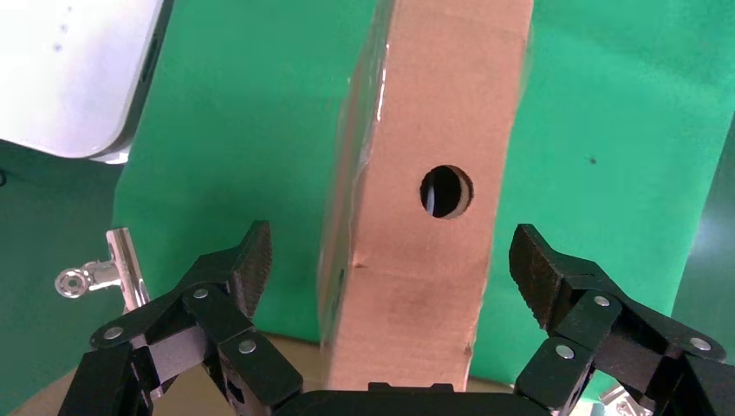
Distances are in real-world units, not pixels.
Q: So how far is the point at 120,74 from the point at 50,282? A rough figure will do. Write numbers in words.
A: twenty-three centimetres
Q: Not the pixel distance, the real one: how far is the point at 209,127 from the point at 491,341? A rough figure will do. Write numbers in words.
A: thirty-six centimetres
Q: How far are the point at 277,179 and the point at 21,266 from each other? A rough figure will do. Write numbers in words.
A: twenty-nine centimetres
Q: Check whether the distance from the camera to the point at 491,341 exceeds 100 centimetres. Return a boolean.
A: false
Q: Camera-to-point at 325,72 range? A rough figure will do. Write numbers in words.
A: thirty-seven centimetres
